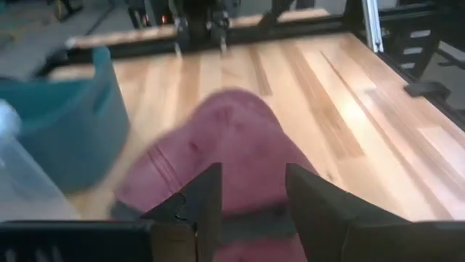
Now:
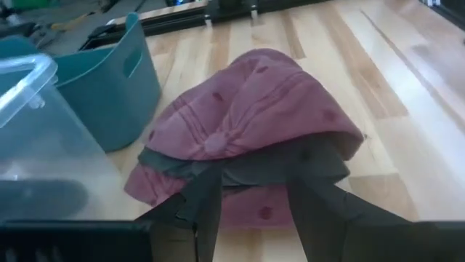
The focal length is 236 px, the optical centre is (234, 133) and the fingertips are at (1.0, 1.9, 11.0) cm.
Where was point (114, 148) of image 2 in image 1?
[73, 189]
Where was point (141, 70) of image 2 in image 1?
[111, 107]
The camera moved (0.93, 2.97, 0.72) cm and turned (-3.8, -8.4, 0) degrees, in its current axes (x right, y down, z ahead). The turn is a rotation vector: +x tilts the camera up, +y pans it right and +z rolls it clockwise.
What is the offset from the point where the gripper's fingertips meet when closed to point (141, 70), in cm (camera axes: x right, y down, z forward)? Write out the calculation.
Same point in image 1: (111, 107)
Lens distortion: small
Without the rotation = (111, 107) rotated by (3.8, 8.4, 0) degrees = (151, 93)
Parallax in y = 93 - 70 = 23 px
Pixels from centre = 93 - 133 = -40 px
Depth = (focal length * move down - pixels from centre * move ahead) / parallax = (236 * 2.97 - (-40) * 0.72) / 23 = (700.92 - (-28.8)) / 23 = 729.72 / 23 = 31.7 cm
Right of the camera = (x - centre x) * depth / focal length = (141 - 234) * 31.7 / 236 = -12.5 cm
Down from the camera = (y - centre y) * depth / focal length = (70 - 133) * 31.7 / 236 = -8.5 cm
From the fingertips = (right, down, depth) - fingertips = (-12.5, -8.5, 31.7) - (1.0, 1.9, 11.0) = (-13.5, -10.4, 20.7) cm
Between the fingers? no
